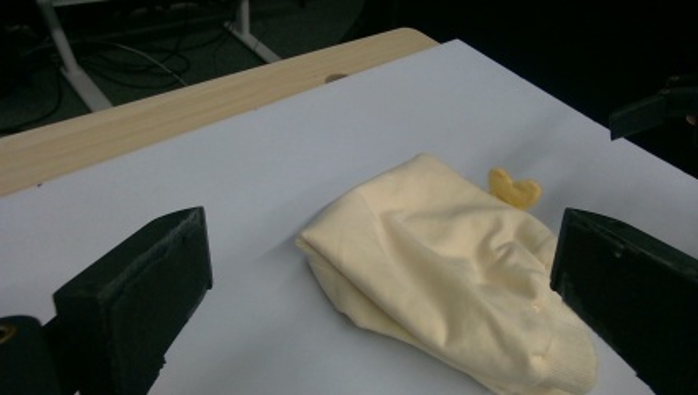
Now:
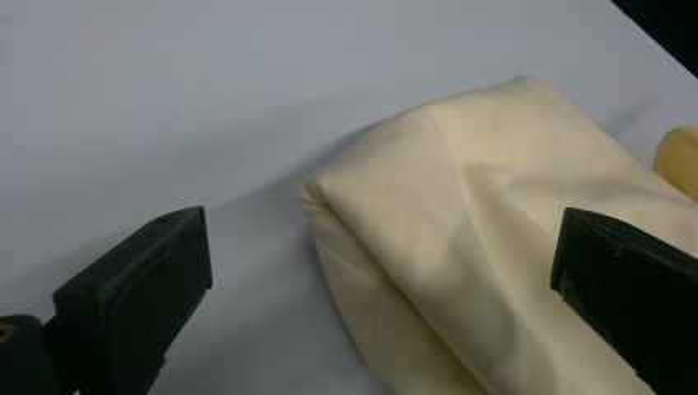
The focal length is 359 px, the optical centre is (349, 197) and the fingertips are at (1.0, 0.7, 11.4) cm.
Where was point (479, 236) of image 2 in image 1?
[383, 247]
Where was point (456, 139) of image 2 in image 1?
[374, 200]
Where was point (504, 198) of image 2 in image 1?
[400, 227]
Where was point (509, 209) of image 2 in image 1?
[402, 233]
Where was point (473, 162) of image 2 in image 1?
[385, 210]
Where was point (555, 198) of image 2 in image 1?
[429, 221]
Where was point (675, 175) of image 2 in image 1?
[500, 194]
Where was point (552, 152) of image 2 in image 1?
[431, 195]
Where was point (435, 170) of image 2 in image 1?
[358, 219]
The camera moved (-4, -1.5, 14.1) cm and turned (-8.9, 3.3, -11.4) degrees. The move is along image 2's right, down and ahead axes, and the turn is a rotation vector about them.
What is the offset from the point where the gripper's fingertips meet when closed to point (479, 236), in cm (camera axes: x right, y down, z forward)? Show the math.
Same point in image 1: (383, 247)
Lens distortion: small
Corrected for the turn = (383, 247) rotated by (8.9, -3.3, 11.4) degrees = (357, 195)
Disparity in x = 357 - 479 = -122 px
Pixels from centre = 357 - 349 = 8 px
Depth = (focal length · move right - pixels from centre · move ahead) / disparity = (359 · (-4) - 8 · 14.1) / (-122) = (-1436 - 112.8) / (-122) = -1548.8 / (-122) = 12.7 cm
Right of the camera = (x - centre x) · depth / focal length = (479 - 349) · 12.7 / 359 = 4.6 cm
Down from the camera = (y - centre y) · depth / focal length = (236 - 197) · 12.7 / 359 = 1.4 cm
From the fingertips = (right, down, depth) - fingertips = (4.6, 1.4, 12.7) - (1.0, 0.7, 11.4) = (3.6, 0.7, 1.3) cm
Between the fingers? maybe
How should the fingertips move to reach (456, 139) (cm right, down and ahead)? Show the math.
Same point in image 1: (374, 200)
Lens distortion: small
Corrected for the turn = (374, 200) rotated by (8.9, -3.3, 11.4) degrees = (358, 147)
Disparity in x = 358 - 456 = -98 px
Pixels from centre = 358 - 349 = 9 px
Depth = (focal length · move right - pixels from centre · move ahead) / disparity = (359 · (-4) - 9 · 14.1) / (-98) = (-1436 - 126.9) / (-98) = -1562.9 / (-98) = 15.9 cm
Right of the camera = (x - centre x) · depth / focal length = (456 - 349) · 15.9 / 359 = 4.7 cm
Down from the camera = (y - centre y) · depth / focal length = (139 - 197) · 15.9 / 359 = -2.6 cm
From the fingertips = (right, down, depth) - fingertips = (4.7, -2.6, 15.9) - (1.0, 0.7, 11.4) = (3.7, -3.3, 4.5) cm
Between the fingers? no
